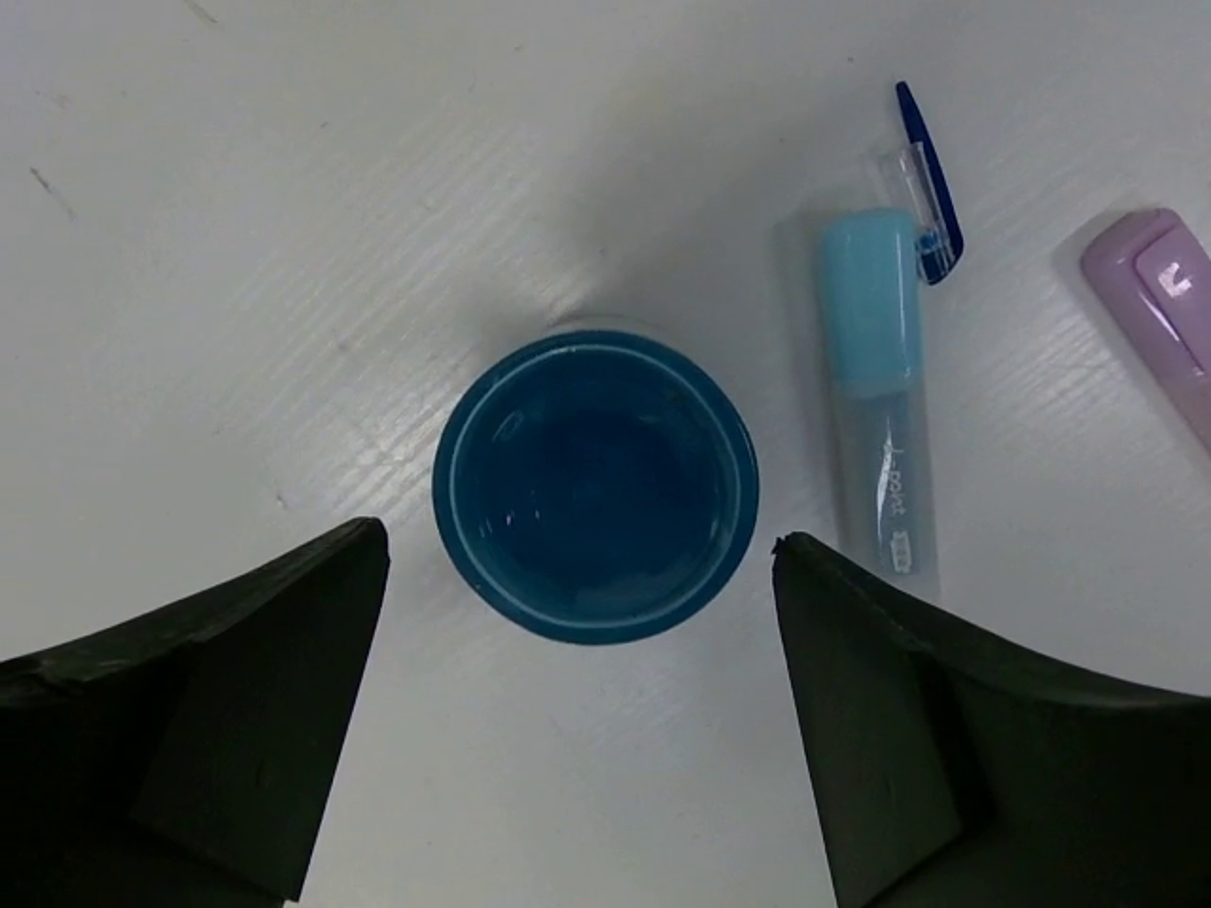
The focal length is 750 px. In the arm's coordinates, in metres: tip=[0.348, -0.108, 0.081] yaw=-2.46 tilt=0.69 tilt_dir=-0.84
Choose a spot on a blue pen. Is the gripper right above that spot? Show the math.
Blue pen: at (867, 246)
Spot straight below the gripper: (594, 472)
Gap right in the image ≈ 0.068 m
Gap up in the image ≈ 0.062 m
Image right, in the arm's axes = (cos(yaw), sin(yaw)) = (cos(-2.46), sin(-2.46)) = (-0.777, -0.630)
Image up, in the arm's axes = (-sin(yaw), cos(yaw)) = (0.630, -0.777)
Move = gap right · image right + gap up · image up = 0.068 · (-0.777, -0.630) + 0.062 · (0.630, -0.777) = (-0.014, -0.091) m
Target = tip + move = (0.348, -0.108) + (-0.014, -0.091) = (0.334, -0.199) m
Distance to move = √((-0.014)² + (-0.091)²) = 0.092 m
Lined up (within 0.02 m)? 0.092 ≥ 0.02, so no
